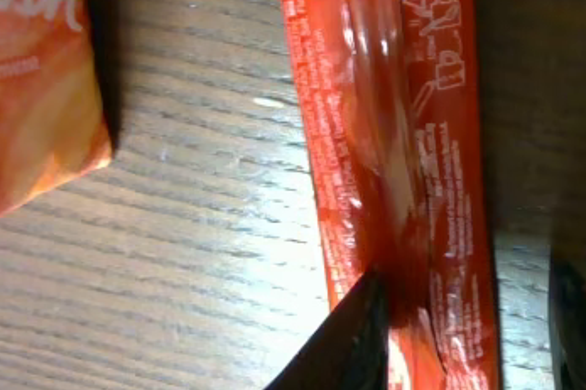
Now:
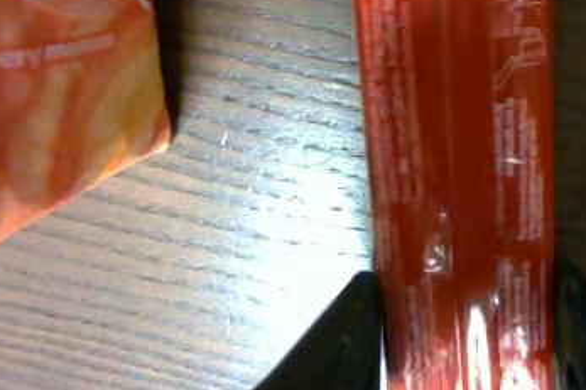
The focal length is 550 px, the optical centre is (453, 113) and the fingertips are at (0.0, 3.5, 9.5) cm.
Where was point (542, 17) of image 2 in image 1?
[460, 39]
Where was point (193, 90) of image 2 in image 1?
[131, 106]
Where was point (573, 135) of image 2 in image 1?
[503, 151]
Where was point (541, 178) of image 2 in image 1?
[468, 199]
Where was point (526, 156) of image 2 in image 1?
[451, 179]
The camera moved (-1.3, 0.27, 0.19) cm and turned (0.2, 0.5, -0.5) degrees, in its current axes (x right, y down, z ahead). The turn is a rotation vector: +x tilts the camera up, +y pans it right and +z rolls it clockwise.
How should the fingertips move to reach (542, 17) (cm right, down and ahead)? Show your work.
Match in image 1: (460, 39)
Lens distortion: small
With the camera's turn undone = (460, 39) rotated by (-0.2, -0.5, 0.5) degrees = (456, 41)
Shift in x = 456 - 542 = -86 px
Pixels from centre = 456 - 453 = 3 px
Depth = (focal length * move right - pixels from centre * move ahead) / shift = (550 * (-1.3) - 3 * 0.19) / (-86) = (-715 - 0.57) / (-86) = -715.57 / (-86) = 8.3 cm
Right of the camera = (x - centre x) * depth / focal length = (542 - 453) * 8.3 / 550 = 1.3 cm
Down from the camera = (y - centre y) * depth / focal length = (17 - 113) * 8.3 / 550 = -1.4 cm
From the fingertips = (right, down, depth) - fingertips = (1.3, -1.4, 8.3) - (0.0, 3.5, 9.5) = (1.3, -4.9, -1.2) cm
Would the fingertips close on that exact spot? no
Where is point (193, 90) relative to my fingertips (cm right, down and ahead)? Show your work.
Match in image 1: (131, 106)
Lens distortion: small
With the camera's turn undone = (131, 106) rotated by (-0.2, -0.5, 0.5) degrees = (125, 105)
Shift in x = 125 - 193 = -68 px
Pixels from centre = 125 - 453 = -328 px
Depth = (focal length * move right - pixels from centre * move ahead) / shift = (550 * (-1.3) - (-328) * 0.19) / (-68) = (-715 - (-62.32)) / (-68) = -652.68 / (-68) = 9.6 cm
Right of the camera = (x - centre x) * depth / focal length = (193 - 453) * 9.6 / 550 = -4.5 cm
Down from the camera = (y - centre y) * depth / focal length = (90 - 113) * 9.6 / 550 = -0.4 cm
From the fingertips = (right, down, depth) - fingertips = (-4.5, -0.4, 9.6) - (0.0, 3.5, 9.5) = (-4.5, -3.9, 0.1) cm
Would the fingertips close on that exact spot? no
